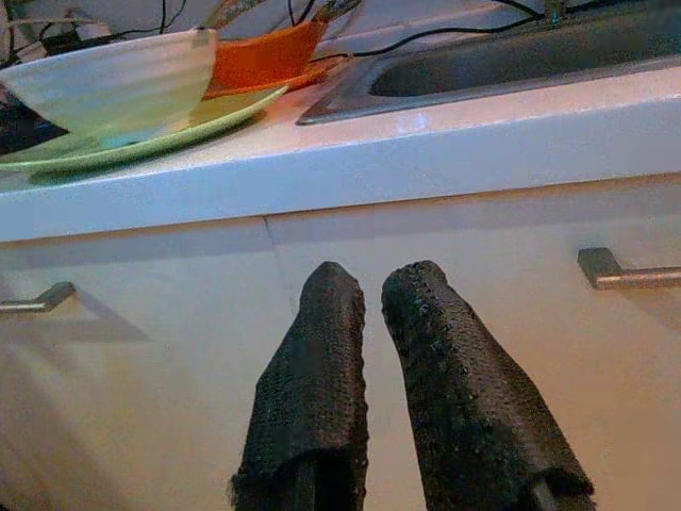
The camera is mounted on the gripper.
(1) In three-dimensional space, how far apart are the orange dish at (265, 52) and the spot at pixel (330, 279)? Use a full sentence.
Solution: The spot at pixel (330, 279) lies at a distance from the orange dish at (265, 52) of about 41.6 cm.
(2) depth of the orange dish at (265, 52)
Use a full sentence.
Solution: The distance between the lens and the orange dish at (265, 52) is 43.9 cm.
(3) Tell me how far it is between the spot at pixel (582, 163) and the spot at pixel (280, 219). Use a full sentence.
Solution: The Euclidean distance from the spot at pixel (582, 163) to the spot at pixel (280, 219) measures 15.5 cm.
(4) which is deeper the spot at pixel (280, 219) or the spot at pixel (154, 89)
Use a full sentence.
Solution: Checking the spot at pixel (280, 219) against the spot at pixel (154, 89), the farther from the camera turns out to be the spot at pixel (154, 89).
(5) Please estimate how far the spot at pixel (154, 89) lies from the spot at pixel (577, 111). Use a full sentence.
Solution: The distance from the spot at pixel (154, 89) to the spot at pixel (577, 111) is 25.6 cm.
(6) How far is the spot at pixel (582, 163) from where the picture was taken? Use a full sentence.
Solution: The spot at pixel (582, 163) sits 18.3 cm from the camera.
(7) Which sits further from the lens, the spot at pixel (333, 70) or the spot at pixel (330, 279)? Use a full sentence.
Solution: Comparing the spot at pixel (333, 70) and the spot at pixel (330, 279), the more distant object is the spot at pixel (333, 70).
